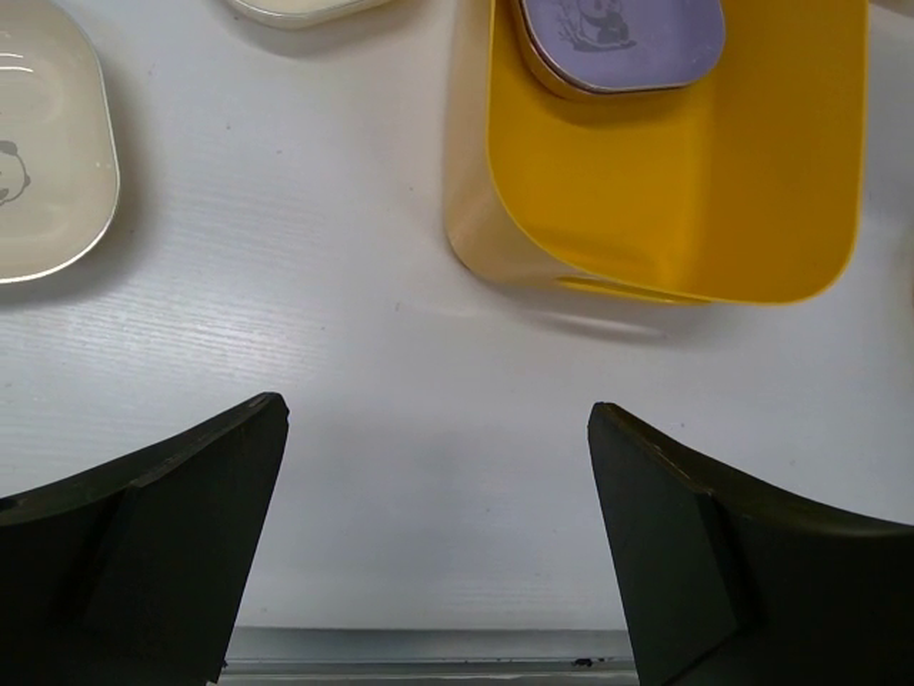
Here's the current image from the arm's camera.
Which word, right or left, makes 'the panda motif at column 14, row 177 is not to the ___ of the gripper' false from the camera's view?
Left
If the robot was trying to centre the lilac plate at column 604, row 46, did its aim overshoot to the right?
No
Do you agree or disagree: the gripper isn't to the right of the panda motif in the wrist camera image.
Disagree
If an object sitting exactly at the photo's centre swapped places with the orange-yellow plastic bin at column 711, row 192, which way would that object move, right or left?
Right
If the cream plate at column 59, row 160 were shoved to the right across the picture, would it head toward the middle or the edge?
The middle
